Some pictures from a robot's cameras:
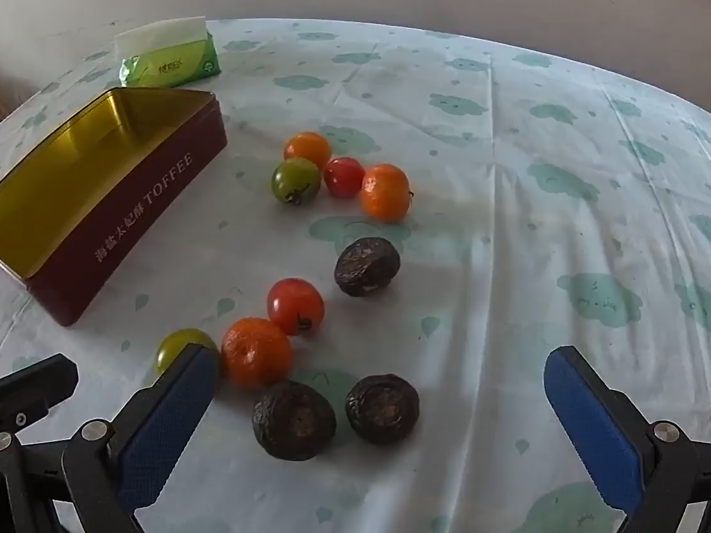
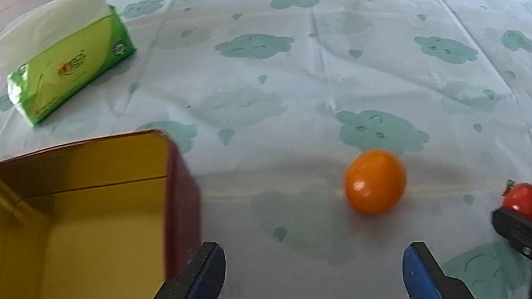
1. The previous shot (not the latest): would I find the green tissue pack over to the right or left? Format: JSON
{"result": "left"}
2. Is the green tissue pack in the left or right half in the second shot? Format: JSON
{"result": "left"}
